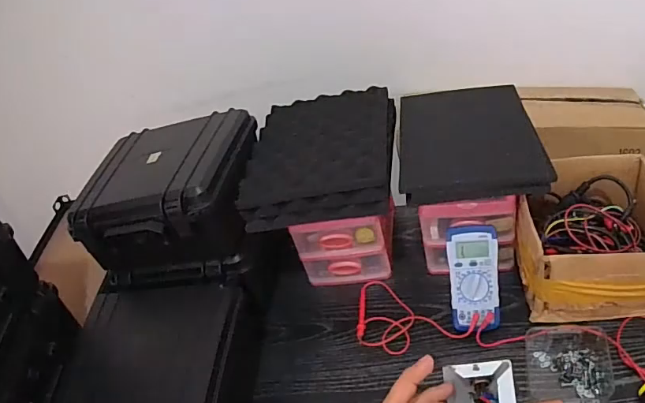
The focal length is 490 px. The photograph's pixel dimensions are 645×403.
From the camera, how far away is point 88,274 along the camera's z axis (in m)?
0.851

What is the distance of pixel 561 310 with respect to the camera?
0.556m

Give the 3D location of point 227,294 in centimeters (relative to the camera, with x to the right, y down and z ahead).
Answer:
(-12.8, 11.6, 62.1)

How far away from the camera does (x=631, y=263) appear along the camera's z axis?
1.600ft

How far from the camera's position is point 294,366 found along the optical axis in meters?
0.643

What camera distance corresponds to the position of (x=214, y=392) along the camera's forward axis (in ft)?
1.707

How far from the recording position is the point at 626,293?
51.1 centimetres

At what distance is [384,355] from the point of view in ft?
2.043

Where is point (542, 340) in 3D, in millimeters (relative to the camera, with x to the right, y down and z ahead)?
(280, 178, 556)

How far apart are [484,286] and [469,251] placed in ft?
0.167

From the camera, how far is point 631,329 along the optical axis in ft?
1.755

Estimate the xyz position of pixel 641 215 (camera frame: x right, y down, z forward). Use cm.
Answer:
(45.1, 0.7, 58.5)

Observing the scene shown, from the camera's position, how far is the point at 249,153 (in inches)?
28.38

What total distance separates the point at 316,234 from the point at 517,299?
0.994ft

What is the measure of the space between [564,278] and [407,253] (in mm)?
278
